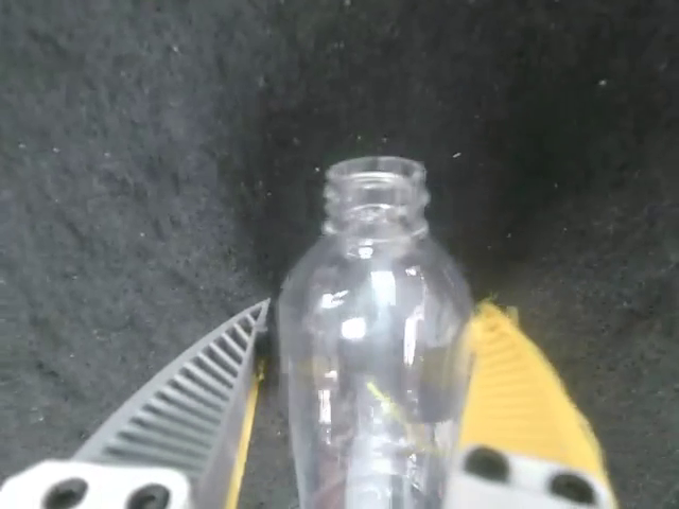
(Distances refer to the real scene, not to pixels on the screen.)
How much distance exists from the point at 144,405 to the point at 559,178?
104 millimetres

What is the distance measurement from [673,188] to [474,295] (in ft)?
0.18

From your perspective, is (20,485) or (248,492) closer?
(20,485)

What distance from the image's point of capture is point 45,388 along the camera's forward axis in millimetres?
146

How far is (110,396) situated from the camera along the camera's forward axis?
0.481 feet

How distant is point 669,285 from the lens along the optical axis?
12.8 cm

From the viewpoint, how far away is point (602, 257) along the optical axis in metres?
0.12

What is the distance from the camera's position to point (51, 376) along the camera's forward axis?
14.4 centimetres

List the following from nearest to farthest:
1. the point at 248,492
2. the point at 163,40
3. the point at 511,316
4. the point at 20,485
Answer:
the point at 20,485, the point at 163,40, the point at 511,316, the point at 248,492

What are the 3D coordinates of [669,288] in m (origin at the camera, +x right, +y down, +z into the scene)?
(0.091, 0.011, 0.128)

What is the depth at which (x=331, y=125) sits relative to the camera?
0.11 m

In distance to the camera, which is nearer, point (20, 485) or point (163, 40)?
point (20, 485)

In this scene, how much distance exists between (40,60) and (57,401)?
9.9 cm

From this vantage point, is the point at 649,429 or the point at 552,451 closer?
the point at 552,451

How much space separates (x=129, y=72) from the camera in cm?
10.8

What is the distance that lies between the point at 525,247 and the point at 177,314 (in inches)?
3.73

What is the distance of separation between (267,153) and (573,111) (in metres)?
0.07

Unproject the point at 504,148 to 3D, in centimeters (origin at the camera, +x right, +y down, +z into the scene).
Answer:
(4.2, -2.3, 11.4)

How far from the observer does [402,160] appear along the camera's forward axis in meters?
0.11

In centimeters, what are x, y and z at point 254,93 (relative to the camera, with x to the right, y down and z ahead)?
(-1.7, -3.5, 10.9)

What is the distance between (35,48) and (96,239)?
0.05 meters

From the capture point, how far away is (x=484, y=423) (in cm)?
8.8

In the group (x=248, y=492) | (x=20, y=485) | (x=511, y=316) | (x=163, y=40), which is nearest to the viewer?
(x=20, y=485)
